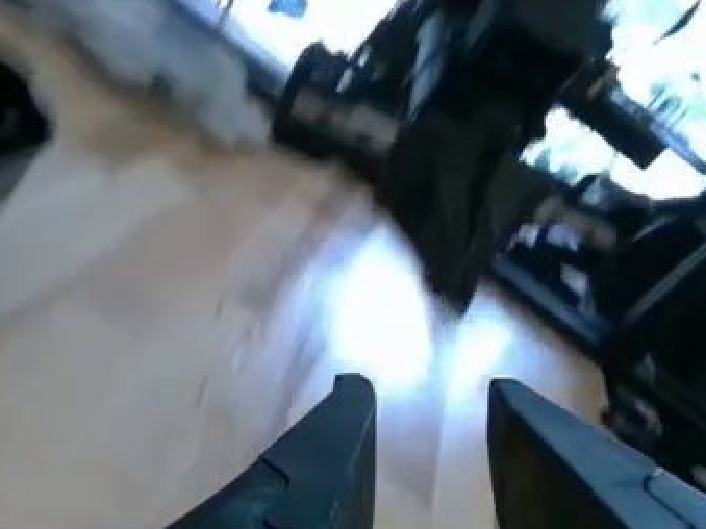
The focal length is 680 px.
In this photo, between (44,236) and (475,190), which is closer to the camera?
(475,190)

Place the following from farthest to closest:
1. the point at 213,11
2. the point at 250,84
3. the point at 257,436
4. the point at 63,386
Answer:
the point at 213,11 > the point at 250,84 > the point at 257,436 > the point at 63,386

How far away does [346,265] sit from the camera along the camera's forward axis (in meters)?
0.534

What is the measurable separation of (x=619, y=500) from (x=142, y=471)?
249 mm

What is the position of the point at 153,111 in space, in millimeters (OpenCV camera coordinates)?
(-156, -119, 528)

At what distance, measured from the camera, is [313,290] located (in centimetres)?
47.5

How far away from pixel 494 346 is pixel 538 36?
35.1 cm

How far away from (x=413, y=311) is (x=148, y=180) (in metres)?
0.229

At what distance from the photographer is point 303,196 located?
0.579 metres

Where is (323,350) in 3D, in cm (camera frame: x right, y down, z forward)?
(-1.9, 5.5, 42.5)

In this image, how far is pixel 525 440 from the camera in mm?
83

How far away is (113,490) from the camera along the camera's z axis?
26.2 centimetres

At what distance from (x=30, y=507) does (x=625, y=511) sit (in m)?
0.234

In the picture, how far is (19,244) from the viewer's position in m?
0.332

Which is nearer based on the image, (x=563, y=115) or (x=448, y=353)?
(x=563, y=115)

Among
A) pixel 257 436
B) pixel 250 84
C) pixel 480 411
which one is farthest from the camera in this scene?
pixel 250 84

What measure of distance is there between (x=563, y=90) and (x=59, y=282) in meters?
0.256

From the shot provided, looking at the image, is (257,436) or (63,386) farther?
(257,436)

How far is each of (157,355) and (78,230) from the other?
0.295 feet

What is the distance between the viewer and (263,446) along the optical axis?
0.329 metres

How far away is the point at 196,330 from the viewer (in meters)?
0.365

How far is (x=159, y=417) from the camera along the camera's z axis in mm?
303

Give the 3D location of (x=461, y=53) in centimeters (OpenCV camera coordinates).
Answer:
(5.1, -10.0, 32.4)
